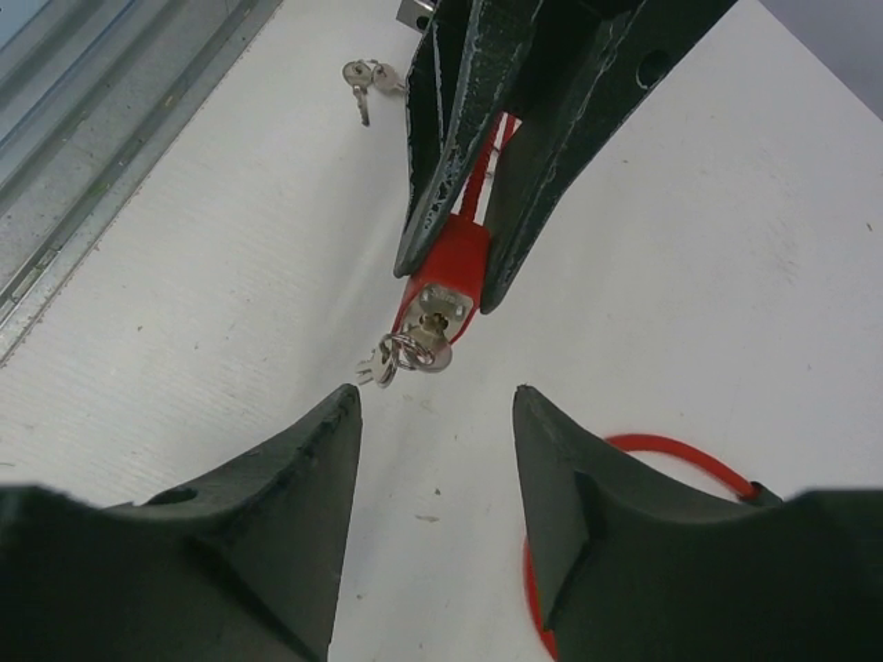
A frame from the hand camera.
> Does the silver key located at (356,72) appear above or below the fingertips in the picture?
Above.
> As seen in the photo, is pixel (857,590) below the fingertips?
Yes.
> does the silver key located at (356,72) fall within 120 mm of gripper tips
No.
